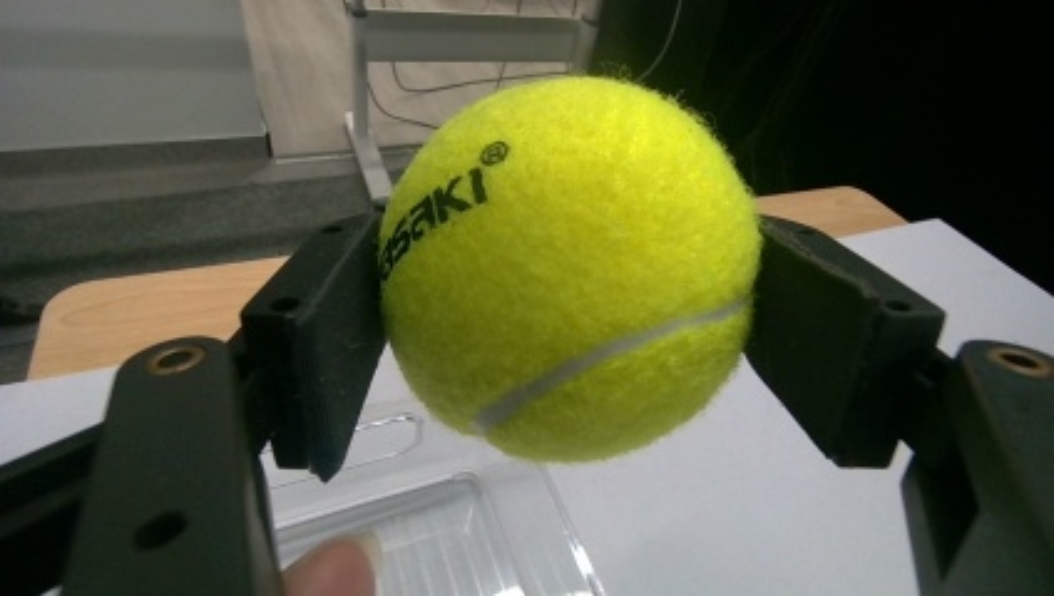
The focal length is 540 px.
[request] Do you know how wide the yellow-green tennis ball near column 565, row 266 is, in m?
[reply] Maybe 0.054 meters.
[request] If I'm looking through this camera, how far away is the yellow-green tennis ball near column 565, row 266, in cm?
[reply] I'd estimate 6.3 centimeters.
